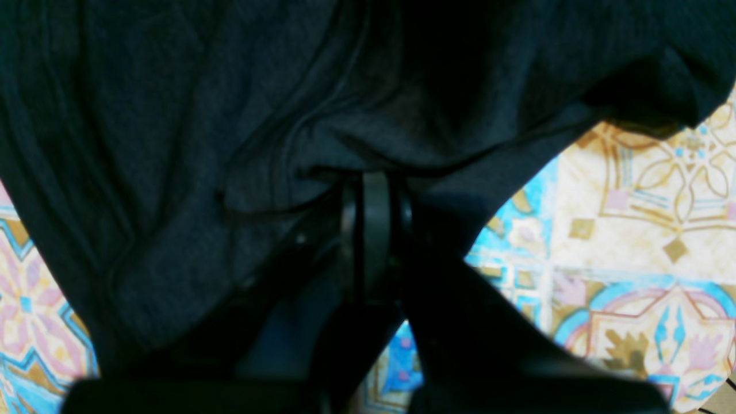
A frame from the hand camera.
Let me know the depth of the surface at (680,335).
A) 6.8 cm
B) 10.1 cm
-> B
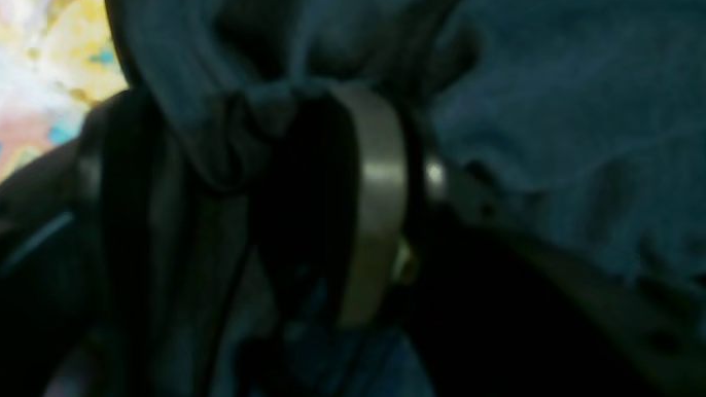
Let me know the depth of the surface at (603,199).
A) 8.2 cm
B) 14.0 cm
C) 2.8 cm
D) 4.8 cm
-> B
